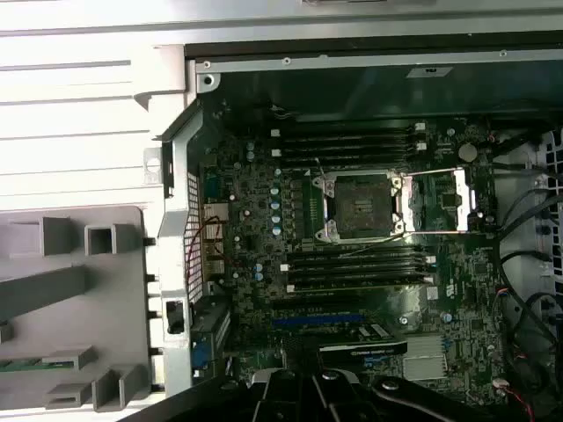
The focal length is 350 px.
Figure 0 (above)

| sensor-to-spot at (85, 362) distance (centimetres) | 35.7 |
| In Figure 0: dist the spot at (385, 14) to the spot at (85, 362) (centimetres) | 50.0 |
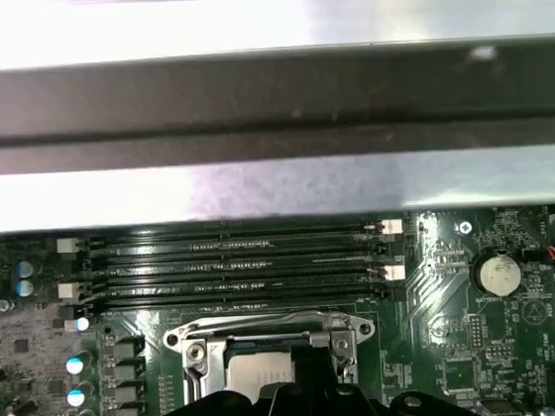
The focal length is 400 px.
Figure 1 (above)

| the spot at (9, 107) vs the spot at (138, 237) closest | spot at (9, 107) |
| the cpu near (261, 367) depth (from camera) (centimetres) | 18.3 |
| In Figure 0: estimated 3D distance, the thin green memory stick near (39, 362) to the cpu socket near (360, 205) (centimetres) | 36.7 |
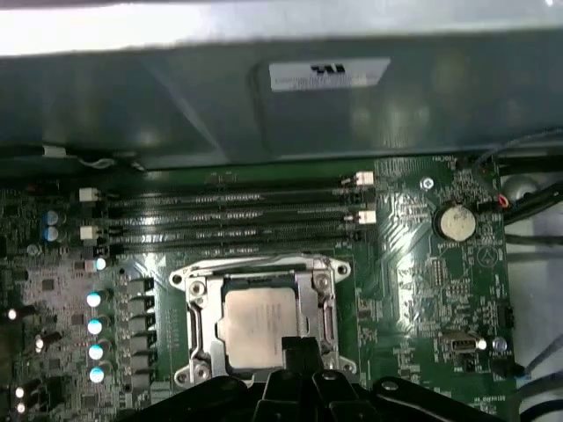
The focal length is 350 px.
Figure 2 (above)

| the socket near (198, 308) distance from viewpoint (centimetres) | 19.4 |
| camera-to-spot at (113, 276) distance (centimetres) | 19.9 |
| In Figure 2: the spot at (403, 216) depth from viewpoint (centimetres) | 20.0 |
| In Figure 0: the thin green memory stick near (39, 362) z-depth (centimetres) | 35.4 |
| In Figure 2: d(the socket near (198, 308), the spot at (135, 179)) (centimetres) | 8.2 |
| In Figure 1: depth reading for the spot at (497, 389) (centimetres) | 18.8 |
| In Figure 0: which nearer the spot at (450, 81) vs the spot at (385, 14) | spot at (450, 81) |
